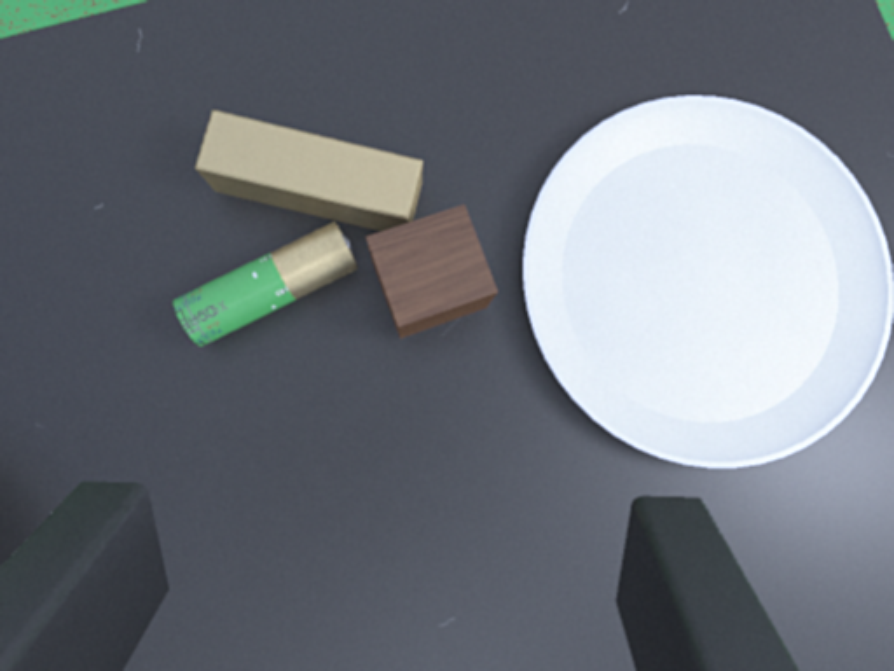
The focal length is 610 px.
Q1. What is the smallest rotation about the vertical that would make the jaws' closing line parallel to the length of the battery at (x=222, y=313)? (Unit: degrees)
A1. 29

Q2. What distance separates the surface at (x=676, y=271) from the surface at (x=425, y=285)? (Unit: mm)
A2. 115

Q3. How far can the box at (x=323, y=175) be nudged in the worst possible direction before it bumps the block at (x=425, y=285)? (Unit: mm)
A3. 4

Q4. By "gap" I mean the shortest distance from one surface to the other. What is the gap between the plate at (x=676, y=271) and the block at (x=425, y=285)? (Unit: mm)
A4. 15

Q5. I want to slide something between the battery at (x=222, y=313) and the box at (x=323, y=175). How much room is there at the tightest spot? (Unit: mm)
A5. 4

